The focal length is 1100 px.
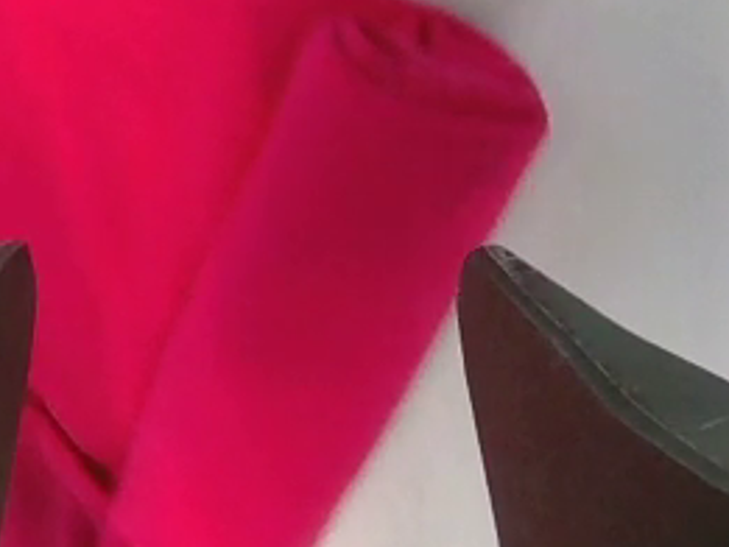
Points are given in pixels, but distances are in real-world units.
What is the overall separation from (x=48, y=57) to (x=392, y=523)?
12.3cm

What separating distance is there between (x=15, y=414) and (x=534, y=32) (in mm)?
108

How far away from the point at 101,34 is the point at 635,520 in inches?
6.63

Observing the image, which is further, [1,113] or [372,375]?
[1,113]

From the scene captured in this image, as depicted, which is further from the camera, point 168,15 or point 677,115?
point 168,15

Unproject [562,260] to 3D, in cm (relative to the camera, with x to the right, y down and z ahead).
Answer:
(3.5, -0.3, 20.3)

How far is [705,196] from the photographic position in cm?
18.9

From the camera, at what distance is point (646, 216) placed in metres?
0.19

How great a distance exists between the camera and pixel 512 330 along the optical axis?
0.12 meters

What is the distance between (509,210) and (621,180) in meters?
0.02

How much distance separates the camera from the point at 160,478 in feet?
0.75

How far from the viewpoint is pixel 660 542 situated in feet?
0.27

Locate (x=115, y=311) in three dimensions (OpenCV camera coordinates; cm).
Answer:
(-5.6, 0.8, 24.5)

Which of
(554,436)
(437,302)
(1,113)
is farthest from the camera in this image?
(1,113)

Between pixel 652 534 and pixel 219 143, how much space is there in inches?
5.97

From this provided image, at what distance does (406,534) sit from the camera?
0.24 metres

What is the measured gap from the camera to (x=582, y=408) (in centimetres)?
10.0

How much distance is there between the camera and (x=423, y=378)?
224 mm

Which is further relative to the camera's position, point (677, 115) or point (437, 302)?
point (437, 302)

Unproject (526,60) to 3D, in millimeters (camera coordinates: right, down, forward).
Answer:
(28, -38, 192)

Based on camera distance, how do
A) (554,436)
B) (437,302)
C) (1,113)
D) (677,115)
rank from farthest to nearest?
(1,113)
(437,302)
(677,115)
(554,436)

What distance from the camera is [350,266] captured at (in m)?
0.21

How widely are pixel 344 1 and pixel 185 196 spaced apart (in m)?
0.06
